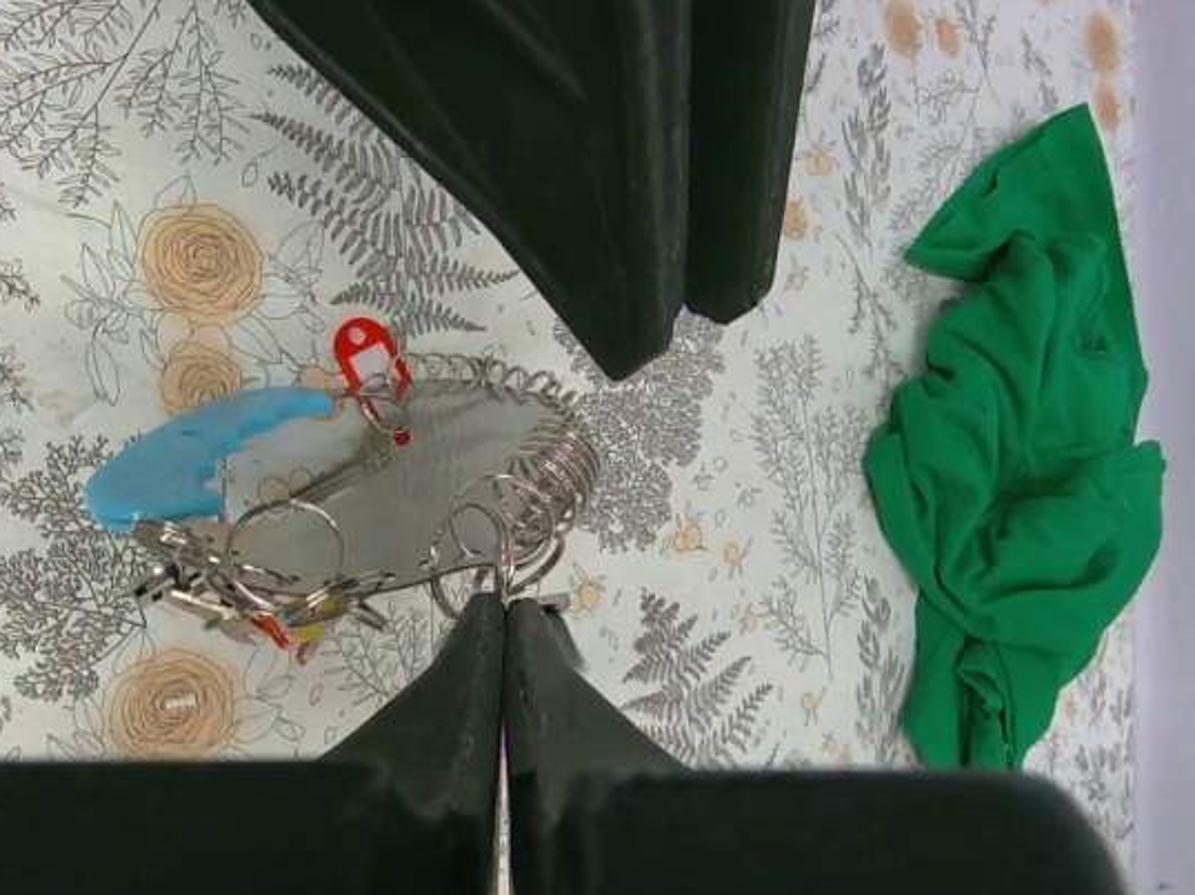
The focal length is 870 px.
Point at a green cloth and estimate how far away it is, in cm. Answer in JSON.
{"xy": [1018, 489], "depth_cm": 44.1}
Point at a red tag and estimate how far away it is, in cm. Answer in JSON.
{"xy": [360, 338], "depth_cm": 30.9}
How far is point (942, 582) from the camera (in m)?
0.437
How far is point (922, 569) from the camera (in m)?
0.433
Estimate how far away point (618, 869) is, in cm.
3.2
